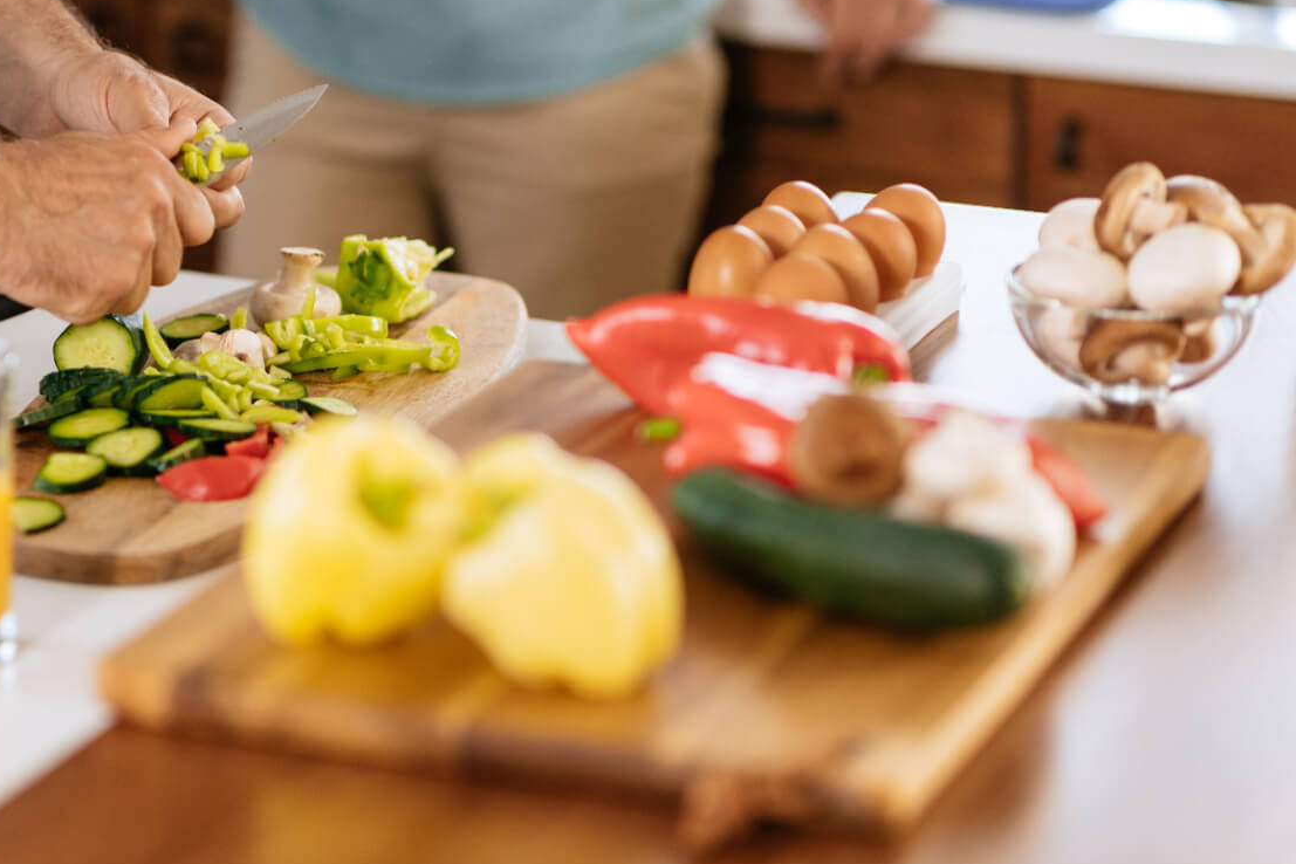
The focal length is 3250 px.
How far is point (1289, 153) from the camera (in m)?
2.60
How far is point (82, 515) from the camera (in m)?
1.56
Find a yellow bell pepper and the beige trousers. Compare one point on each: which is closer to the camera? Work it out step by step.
Yellow bell pepper: at (562, 571), depth ≈ 124.2 cm
Beige trousers: at (491, 176), depth ≈ 271.4 cm
Depths: 124.2 < 271.4
Closer to the camera: yellow bell pepper
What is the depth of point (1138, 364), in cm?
162.1
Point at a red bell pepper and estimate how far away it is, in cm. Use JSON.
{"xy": [729, 328], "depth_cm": 156.0}
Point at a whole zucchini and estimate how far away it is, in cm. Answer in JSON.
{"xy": [849, 556], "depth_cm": 130.6}
